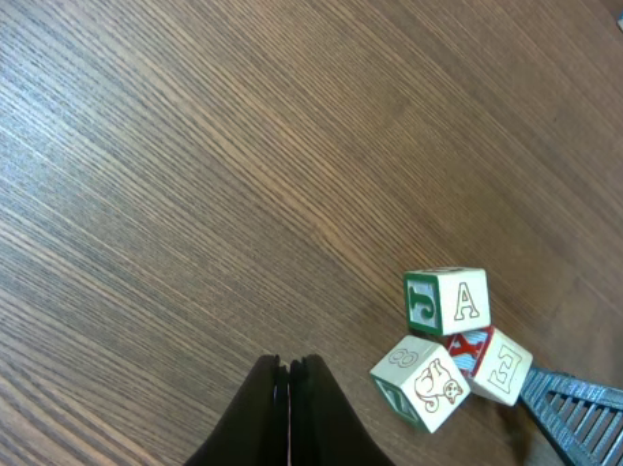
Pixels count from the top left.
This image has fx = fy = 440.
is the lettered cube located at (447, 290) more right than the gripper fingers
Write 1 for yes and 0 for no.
1

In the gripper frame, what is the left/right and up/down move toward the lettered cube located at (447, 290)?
right 7.5 cm / down 5.2 cm

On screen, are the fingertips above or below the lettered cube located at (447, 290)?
below

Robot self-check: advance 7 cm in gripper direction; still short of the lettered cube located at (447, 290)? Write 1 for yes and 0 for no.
1

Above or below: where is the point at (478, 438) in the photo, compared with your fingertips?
below

